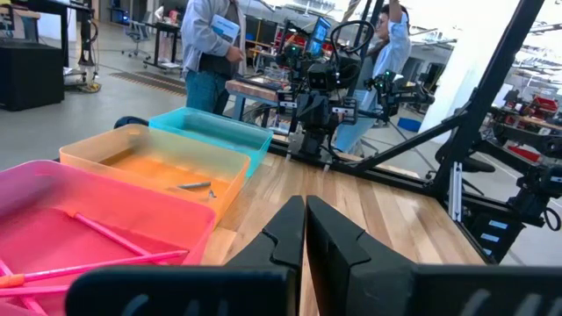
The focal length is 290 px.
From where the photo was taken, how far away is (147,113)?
130.27 inches

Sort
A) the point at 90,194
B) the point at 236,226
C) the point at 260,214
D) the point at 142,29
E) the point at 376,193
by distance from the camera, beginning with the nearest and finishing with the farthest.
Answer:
the point at 90,194, the point at 236,226, the point at 260,214, the point at 376,193, the point at 142,29

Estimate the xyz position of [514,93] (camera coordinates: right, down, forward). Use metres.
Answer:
(3.374, -0.982, 4.108)

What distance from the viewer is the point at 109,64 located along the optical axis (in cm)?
479.1

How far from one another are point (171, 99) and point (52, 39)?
1502 mm

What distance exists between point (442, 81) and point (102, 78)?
4.876m

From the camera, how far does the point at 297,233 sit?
0.240ft

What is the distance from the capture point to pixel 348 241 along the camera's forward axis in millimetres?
69

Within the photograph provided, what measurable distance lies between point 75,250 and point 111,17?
624.8cm

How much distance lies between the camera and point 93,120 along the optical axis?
279.9 cm

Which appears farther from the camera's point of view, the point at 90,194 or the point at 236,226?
the point at 236,226

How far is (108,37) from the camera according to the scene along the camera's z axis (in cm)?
508.0

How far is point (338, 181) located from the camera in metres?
0.708

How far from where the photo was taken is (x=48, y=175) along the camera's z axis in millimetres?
374

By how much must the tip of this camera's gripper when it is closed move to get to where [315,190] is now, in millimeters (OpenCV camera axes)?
(62, 48, 521)

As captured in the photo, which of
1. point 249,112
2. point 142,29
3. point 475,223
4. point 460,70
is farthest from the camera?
point 142,29

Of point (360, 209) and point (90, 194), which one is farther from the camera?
point (360, 209)

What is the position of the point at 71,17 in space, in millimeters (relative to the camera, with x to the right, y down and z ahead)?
(-2673, -1803, 3554)

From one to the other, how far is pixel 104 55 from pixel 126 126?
566.5 centimetres

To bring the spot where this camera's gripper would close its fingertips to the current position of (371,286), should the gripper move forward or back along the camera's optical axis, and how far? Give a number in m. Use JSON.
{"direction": "back", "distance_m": 0.059}

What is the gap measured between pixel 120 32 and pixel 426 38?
17.273 feet

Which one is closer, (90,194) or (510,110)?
(90,194)

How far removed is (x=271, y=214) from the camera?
504mm

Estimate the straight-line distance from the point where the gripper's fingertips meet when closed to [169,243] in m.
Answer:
0.323

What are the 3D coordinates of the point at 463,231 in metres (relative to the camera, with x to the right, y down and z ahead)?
(0.396, 0.155, 0.619)

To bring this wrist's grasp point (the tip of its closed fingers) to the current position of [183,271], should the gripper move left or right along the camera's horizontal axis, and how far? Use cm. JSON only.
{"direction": "left", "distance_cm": 2.2}

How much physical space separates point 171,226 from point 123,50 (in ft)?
19.327
